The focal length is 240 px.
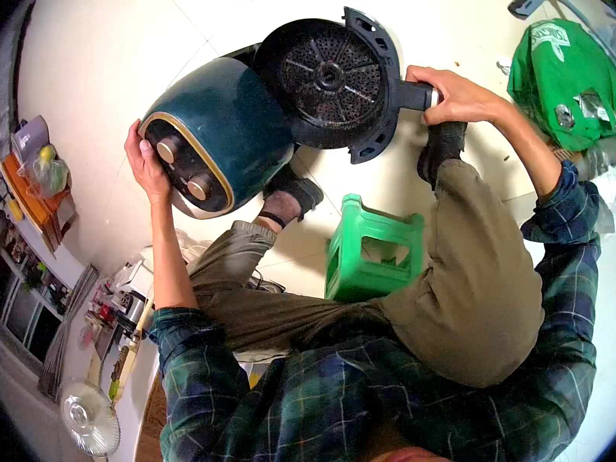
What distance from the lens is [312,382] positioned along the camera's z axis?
226 millimetres

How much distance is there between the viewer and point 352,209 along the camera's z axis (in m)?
0.653

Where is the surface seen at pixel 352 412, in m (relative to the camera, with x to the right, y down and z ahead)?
(0.039, 0.168, 0.168)

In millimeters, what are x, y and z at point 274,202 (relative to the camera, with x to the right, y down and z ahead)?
(-83, -72, 588)

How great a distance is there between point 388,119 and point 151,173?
1.186 feet

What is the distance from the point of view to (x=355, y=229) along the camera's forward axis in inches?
23.92

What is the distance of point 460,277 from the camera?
0.149 metres

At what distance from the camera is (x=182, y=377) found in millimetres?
211

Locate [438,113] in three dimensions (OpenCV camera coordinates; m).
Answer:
(0.150, -0.135, 0.218)

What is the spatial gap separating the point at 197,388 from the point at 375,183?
0.660 metres

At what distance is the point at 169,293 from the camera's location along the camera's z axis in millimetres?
309

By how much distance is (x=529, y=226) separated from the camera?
0.732ft

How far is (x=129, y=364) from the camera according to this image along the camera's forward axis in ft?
2.710

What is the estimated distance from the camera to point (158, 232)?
32.8cm
